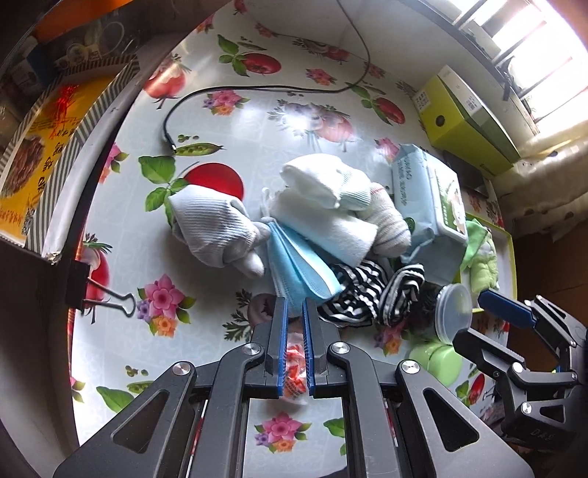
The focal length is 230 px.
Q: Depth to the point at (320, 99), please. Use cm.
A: 29 cm
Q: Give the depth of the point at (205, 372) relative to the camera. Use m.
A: 0.07 m
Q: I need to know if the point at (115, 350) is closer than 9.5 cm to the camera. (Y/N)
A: N
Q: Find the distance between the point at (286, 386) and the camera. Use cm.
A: 17 cm
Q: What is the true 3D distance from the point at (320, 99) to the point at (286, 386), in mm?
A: 365 mm
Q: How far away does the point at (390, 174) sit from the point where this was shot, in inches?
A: 11 in
